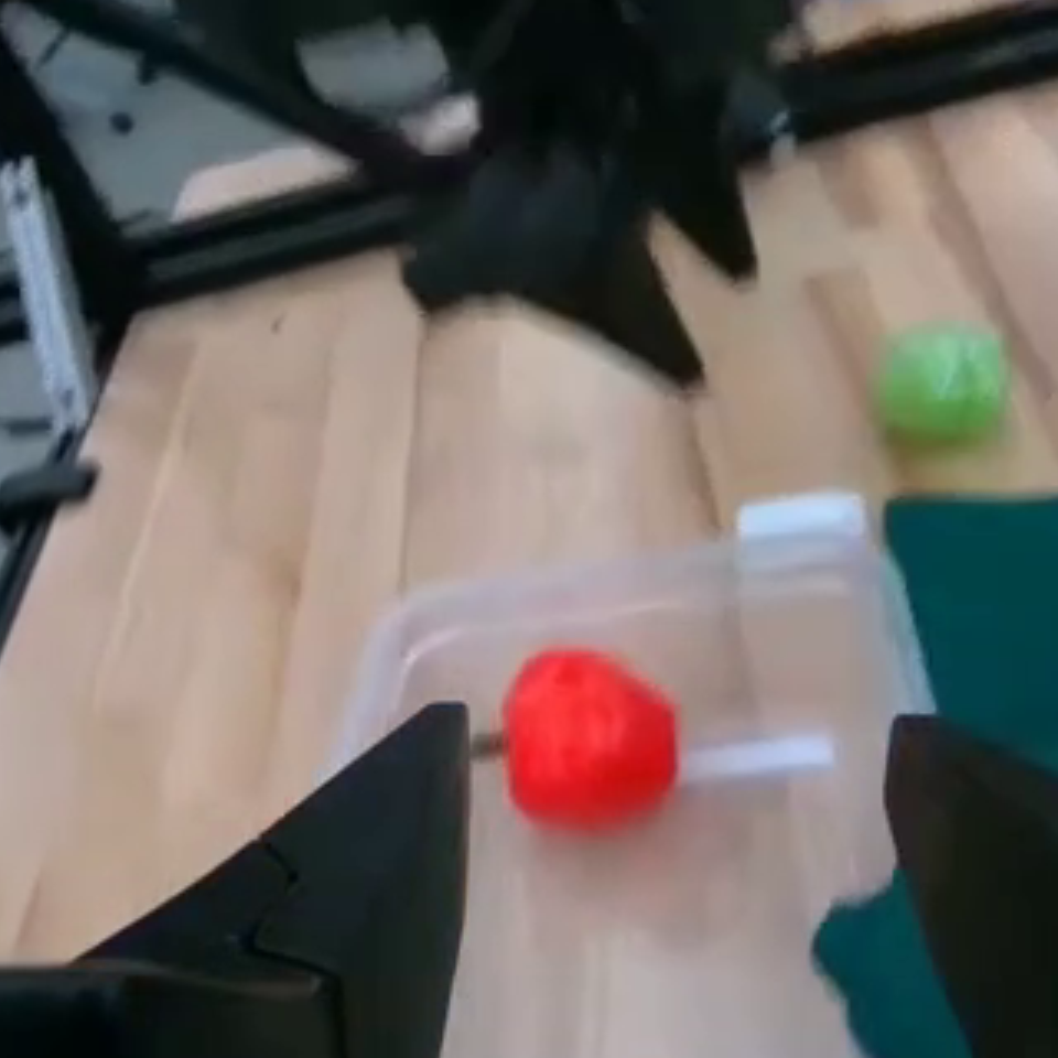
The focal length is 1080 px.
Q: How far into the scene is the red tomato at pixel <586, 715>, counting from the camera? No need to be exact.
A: Depth: 33 cm.
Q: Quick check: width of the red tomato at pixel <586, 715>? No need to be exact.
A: 5 cm, roughly.
